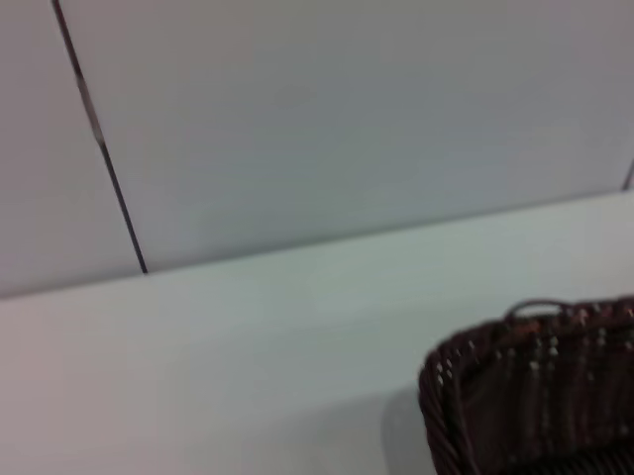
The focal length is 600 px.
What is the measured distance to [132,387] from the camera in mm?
402

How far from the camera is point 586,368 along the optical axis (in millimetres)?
348

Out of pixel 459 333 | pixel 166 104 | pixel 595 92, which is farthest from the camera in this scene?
pixel 595 92

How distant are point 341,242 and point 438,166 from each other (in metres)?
0.099

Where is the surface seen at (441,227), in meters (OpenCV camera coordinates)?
(0.110, -0.011, 0.508)

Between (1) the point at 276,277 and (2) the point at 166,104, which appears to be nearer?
(2) the point at 166,104

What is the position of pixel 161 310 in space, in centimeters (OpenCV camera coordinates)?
(-11.1, 5.3, 45.2)

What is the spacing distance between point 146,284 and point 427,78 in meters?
0.261

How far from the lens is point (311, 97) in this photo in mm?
396

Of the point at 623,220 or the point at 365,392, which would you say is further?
the point at 623,220

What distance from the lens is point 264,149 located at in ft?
1.372

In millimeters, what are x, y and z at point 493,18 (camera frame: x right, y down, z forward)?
(117, -142, 388)

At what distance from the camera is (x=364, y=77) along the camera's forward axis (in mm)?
396

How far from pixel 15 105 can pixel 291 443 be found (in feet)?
0.853

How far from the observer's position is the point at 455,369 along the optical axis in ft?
0.998

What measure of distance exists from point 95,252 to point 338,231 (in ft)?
0.617

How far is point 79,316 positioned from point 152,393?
0.320ft

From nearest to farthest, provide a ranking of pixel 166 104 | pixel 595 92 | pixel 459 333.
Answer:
1. pixel 459 333
2. pixel 166 104
3. pixel 595 92

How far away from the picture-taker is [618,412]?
1.183 ft

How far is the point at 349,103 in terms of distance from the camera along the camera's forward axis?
0.407 metres

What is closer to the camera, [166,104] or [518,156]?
[166,104]

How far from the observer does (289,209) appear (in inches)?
18.24

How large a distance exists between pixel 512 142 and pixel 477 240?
3.26 inches
